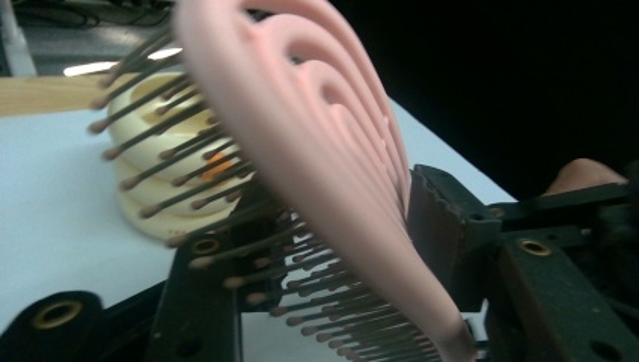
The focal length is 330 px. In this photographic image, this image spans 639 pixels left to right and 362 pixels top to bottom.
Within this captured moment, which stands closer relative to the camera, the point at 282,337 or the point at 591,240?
the point at 591,240

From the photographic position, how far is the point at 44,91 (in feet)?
1.157

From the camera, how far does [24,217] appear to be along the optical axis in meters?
0.231

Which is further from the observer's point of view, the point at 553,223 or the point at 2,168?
the point at 2,168

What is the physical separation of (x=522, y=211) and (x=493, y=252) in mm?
81

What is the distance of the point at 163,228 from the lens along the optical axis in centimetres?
23.8

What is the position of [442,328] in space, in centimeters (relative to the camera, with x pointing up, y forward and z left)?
(-3.0, 6.7, -2.5)

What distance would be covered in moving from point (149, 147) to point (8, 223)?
127mm

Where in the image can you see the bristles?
(249, 278)

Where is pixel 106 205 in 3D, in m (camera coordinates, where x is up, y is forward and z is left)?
(-0.019, 0.258, 0.169)

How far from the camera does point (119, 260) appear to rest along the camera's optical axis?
23.2 centimetres

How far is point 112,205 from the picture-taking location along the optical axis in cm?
26.0

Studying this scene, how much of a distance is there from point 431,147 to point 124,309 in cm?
49.9

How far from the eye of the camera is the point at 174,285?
61 millimetres

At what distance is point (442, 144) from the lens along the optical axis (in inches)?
20.54

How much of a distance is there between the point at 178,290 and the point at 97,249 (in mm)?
219

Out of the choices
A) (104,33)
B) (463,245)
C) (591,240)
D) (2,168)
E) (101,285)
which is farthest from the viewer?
(104,33)

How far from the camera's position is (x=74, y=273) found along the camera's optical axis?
21.6 centimetres
